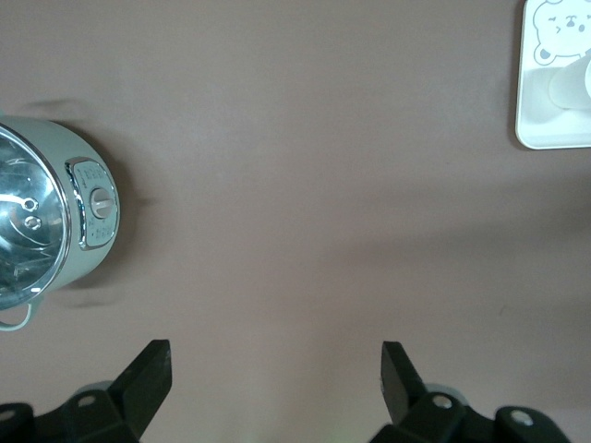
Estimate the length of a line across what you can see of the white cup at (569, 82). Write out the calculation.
True size ≈ 5.9 cm
Endpoints: (569, 65), (569, 108)
Size in the image = 108 - 65 = 43 px
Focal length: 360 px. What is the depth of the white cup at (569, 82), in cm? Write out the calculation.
Distance = focal length * true size / size in the image = 360 * 5.9 / 43 = 49.4 cm
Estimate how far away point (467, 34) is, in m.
0.499
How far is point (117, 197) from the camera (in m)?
0.513
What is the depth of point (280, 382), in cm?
60.4
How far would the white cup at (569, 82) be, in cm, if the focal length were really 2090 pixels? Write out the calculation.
Distance = focal length * true size / size in the image = 2090 * 5.9 / 43 = 286.8 cm
